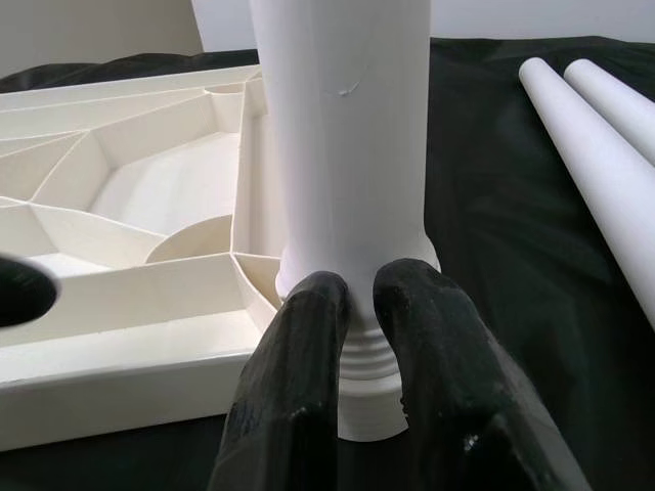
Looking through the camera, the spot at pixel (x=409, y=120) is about 86 millimetres away.
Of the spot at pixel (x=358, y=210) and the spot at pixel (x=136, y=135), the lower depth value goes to the spot at pixel (x=358, y=210).
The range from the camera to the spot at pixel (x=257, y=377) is 64 millimetres.
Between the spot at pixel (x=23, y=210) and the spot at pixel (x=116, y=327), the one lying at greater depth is the spot at pixel (x=23, y=210).
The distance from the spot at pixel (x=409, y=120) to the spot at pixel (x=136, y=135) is 288 millimetres.
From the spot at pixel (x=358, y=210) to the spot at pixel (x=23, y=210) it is 204 millimetres.
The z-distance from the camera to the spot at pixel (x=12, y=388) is 124 millimetres.
